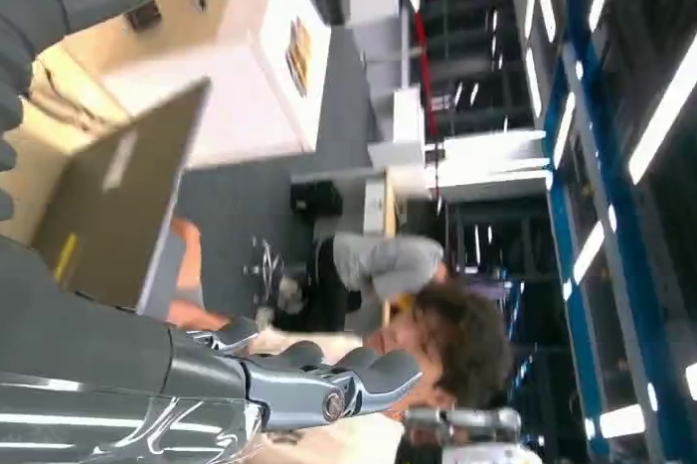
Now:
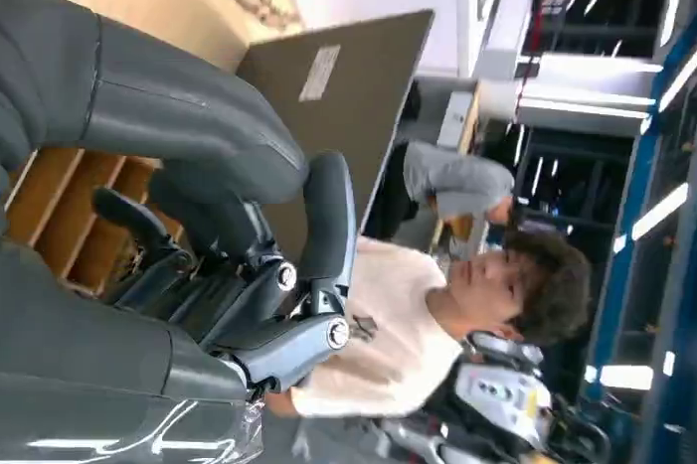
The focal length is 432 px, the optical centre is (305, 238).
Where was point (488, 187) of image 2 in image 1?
[418, 261]
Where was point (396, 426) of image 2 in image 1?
out of view
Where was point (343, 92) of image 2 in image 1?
[137, 170]
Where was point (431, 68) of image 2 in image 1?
[274, 146]
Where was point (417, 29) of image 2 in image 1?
[196, 97]
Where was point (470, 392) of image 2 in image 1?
out of view
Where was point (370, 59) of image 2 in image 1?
[160, 134]
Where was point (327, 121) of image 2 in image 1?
[122, 201]
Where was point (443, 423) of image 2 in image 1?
out of view
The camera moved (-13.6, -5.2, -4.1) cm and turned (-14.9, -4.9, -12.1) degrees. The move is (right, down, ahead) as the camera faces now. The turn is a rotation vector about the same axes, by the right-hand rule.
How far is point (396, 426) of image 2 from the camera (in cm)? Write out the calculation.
Match in image 1: out of view, so can't triangulate
Depth ≈ 185.6 cm
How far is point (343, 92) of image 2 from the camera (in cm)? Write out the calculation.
Match in image 1: (137, 170)
Lens distortion: small
Corrected for the turn = (137, 170) rotated by (14.9, 4.9, 12.1) degrees = (196, 18)
Shift in x = 196 − 343 = -147 px
Pixels from centre = 196 − 305 = -109 px
Depth = (focal length × move right − pixels from centre × move ahead) ÷ shift = (432 × (-13.6) − (-109) × (-4.1)) ÷ (-147) = (-5875.2 − 446.9) ÷ (-147) = -6322.1 ÷ (-147) = 43.0 cm
